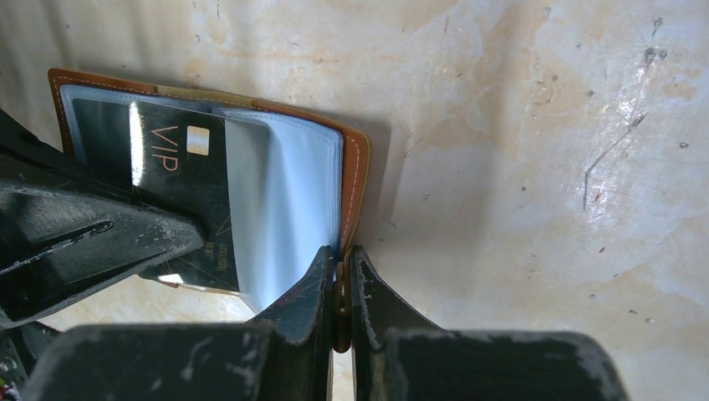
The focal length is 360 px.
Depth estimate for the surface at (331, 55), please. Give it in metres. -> The estimated depth of the surface at (331, 55) from the camera is 0.127 metres.
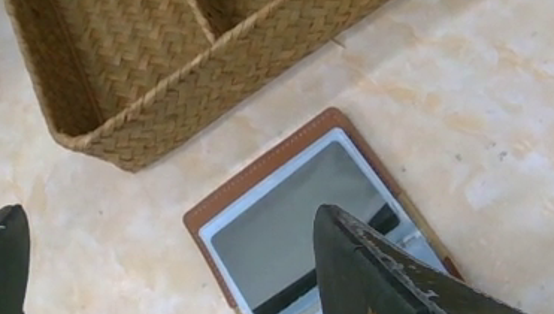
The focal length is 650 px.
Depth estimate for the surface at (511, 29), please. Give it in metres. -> The estimated depth of the surface at (511, 29) from the camera is 0.331 metres.
